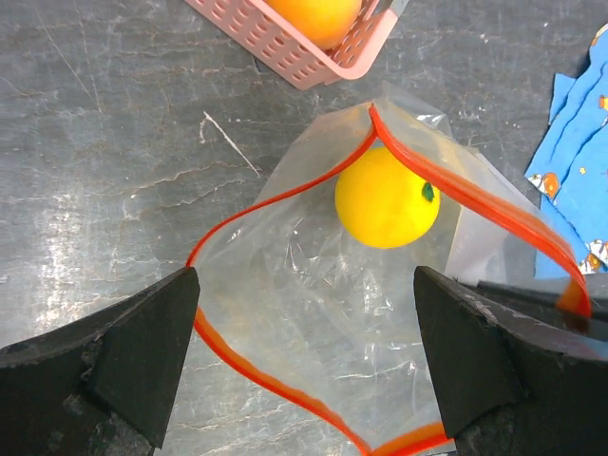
Input: Which side of the gripper, from the camera's view, would an incorrect description put the yellow fruit at (387, 206) on, right or left?
Output: Left.
Input: Would a small leftward shift of the gripper, as seen by the wrist camera, take it away from or toward the yellow fruit at (387, 206)?
Output: Away from.
